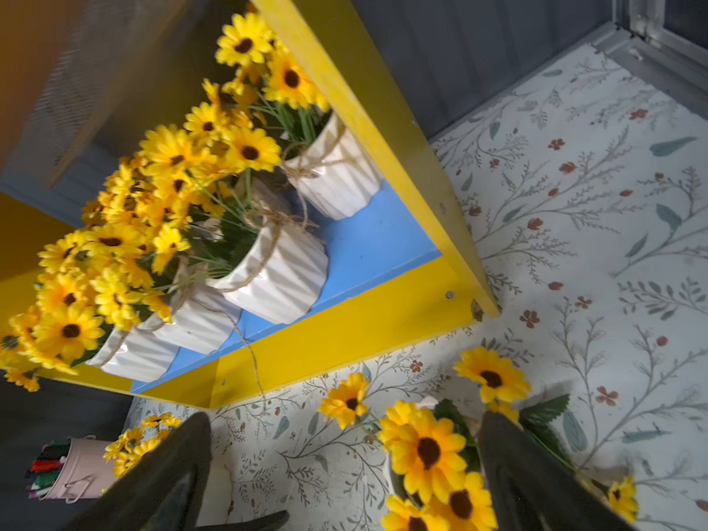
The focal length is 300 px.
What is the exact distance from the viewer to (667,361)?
9.23 inches

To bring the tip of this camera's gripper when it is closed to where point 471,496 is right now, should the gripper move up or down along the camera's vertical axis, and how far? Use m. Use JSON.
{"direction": "down", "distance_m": 0.064}

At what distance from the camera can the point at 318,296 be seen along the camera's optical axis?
284 mm

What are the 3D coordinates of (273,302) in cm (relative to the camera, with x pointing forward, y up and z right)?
(26.4, -3.0, -7.2)

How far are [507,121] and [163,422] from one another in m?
0.63

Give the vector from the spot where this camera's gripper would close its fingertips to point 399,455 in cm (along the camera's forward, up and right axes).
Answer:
(6.5, -4.6, 2.5)

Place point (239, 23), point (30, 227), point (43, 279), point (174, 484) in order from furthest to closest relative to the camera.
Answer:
1. point (30, 227)
2. point (43, 279)
3. point (239, 23)
4. point (174, 484)

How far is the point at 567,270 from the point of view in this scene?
30.4 cm

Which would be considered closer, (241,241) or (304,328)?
(241,241)

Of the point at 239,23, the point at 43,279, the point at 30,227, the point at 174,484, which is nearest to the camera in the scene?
the point at 174,484

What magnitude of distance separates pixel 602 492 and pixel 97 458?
786 millimetres

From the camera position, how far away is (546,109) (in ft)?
1.32

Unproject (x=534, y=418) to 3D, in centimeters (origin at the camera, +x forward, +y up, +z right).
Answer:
(25.9, -12.2, 15.4)

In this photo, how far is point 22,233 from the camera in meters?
0.41

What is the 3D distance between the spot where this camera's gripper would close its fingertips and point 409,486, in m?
0.09

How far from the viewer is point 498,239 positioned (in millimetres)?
363

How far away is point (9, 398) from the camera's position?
0.61 m

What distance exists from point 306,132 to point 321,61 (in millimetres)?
131

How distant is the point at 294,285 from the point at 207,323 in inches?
5.22

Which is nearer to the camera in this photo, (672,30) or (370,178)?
(370,178)

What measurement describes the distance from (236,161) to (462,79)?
16.70 inches

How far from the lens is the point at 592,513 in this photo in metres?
0.06

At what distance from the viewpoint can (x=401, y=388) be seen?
353mm

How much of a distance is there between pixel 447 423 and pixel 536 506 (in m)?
0.09

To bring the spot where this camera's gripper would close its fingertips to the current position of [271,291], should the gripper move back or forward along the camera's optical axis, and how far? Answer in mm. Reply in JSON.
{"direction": "forward", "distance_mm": 159}

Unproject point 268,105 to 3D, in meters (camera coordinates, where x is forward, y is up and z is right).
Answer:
(0.260, 0.132, -0.076)
